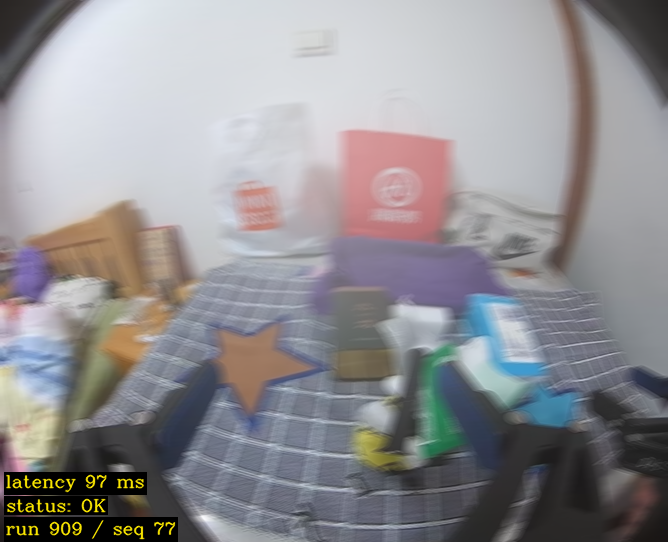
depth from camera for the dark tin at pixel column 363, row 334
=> 28.7 cm
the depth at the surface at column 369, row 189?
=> 49.6 cm
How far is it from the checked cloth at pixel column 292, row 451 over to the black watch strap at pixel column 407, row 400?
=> 12.9 cm
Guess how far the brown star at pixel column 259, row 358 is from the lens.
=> 32.6 cm
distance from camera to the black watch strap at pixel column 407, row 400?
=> 23.5 cm
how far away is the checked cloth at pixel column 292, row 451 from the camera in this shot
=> 22.6 cm
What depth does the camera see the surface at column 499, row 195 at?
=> 46.6 cm
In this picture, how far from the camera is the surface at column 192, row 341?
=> 33.7 cm
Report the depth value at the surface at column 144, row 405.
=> 24.2 cm
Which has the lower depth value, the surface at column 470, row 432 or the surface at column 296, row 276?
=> the surface at column 470, row 432
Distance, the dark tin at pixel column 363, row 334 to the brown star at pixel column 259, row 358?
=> 14.3 cm
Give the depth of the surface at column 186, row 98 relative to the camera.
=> 47.0 cm
